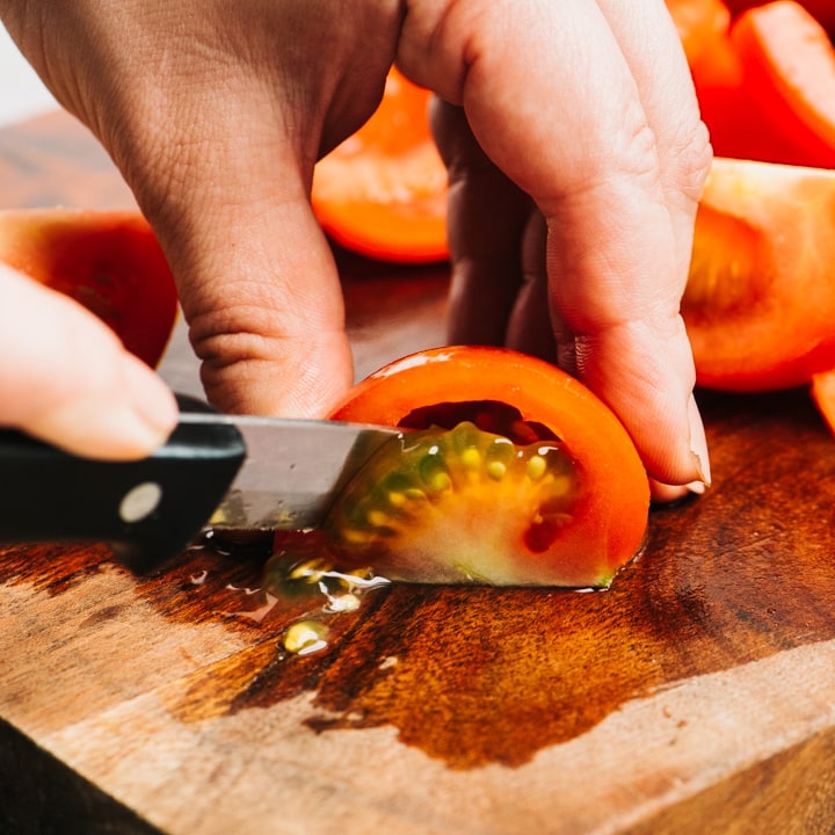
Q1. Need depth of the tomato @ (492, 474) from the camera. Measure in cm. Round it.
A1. 27

